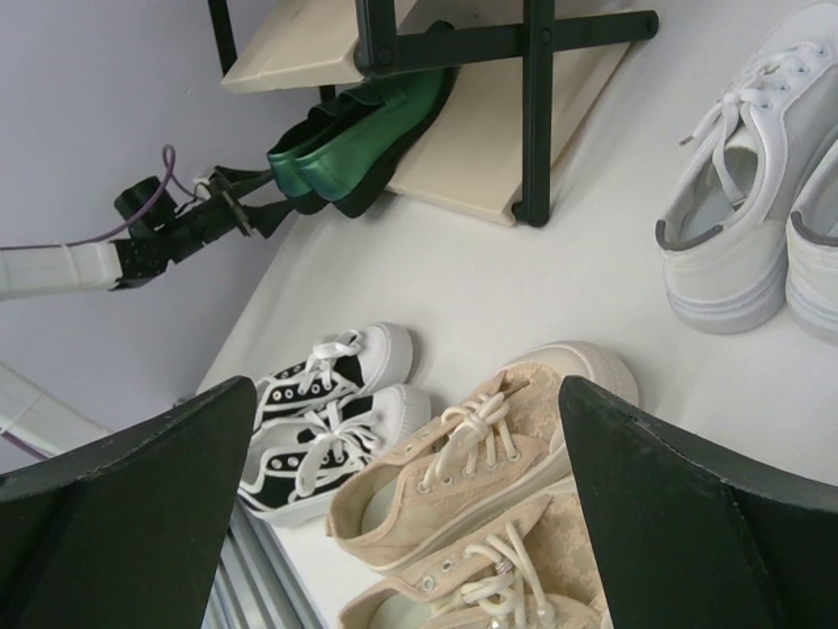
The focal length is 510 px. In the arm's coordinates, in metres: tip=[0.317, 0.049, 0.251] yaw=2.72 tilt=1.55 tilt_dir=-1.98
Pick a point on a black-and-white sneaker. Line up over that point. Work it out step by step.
Black-and-white sneaker: at (301, 457)
Where the gripper would land: (683, 550)
Gap right in the image ≈ -0.285 m
Gap up in the image ≈ 0.115 m
Image right, in the arm's axes = (cos(yaw), sin(yaw)) = (cos(2.72), sin(2.72)) = (-0.912, 0.409)
Image up, in the arm's axes = (-sin(yaw), cos(yaw)) = (-0.409, -0.912)
Move = gap right · image right + gap up · image up = -0.285 · (-0.912, 0.409) + 0.115 · (-0.409, -0.912) = (0.213, -0.221) m
Target = tip + move = (0.317, 0.049) + (0.213, -0.221) = (0.530, -0.172) m
Length of the move = √(0.213² + (-0.221)²) = 0.307 m
Lined up before moving (within 0.02 m)? 0.307 ≥ 0.02, so no
